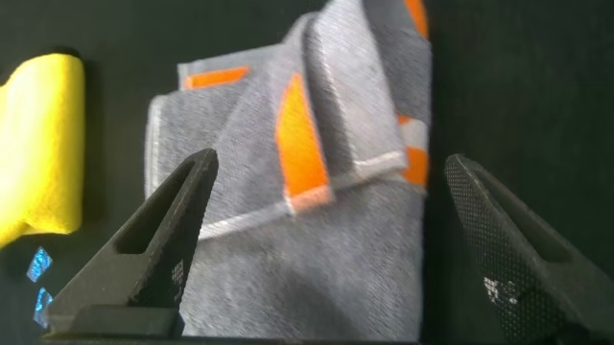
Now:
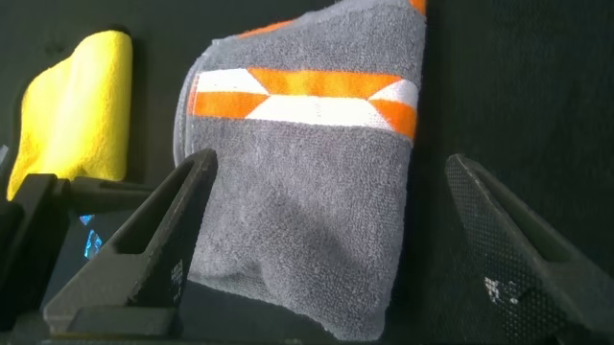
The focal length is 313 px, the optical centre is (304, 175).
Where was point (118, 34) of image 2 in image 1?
[66, 58]
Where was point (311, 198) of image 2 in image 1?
[311, 264]
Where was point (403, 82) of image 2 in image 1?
[412, 123]
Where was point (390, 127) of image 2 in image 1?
[402, 178]
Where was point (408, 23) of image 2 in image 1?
[414, 52]
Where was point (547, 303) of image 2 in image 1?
on the gripper
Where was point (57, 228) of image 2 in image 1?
out of view
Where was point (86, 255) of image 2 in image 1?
[36, 317]
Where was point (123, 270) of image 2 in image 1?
on the gripper
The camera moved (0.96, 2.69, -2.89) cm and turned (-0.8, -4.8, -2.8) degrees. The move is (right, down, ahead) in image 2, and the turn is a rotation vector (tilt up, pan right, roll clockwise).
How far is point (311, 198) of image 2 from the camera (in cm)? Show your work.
In image 1: (311, 264)
Lens distortion: small
Corrected for the turn = (311, 264) rotated by (0.8, 4.8, 2.8) degrees = (333, 261)
Disparity in y = 261 - 198 = 63 px
Pixels from centre = 261 - 175 = 86 px
Depth = (focal length · move down - pixels from centre · move ahead) / disparity = (313 · 2.69 - 86 · (-2.89)) / 63 = (841.97 - (-248.54)) / 63 = 1090.51 / 63 = 17.3 cm
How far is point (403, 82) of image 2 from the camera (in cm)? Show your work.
In image 1: (412, 123)
Lens distortion: small
Corrected for the turn = (412, 123) rotated by (0.8, 4.8, 2.8) degrees = (445, 123)
Disparity in x = 445 - 403 = 42 px
Pixels from centre = 445 - 304 = 141 px
Depth = (focal length · move right - pixels from centre · move ahead) / disparity = (313 · 0.96 - 141 · (-2.89)) / 42 = (300.48 - (-407.49)) / 42 = 707.97 / 42 = 16.9 cm
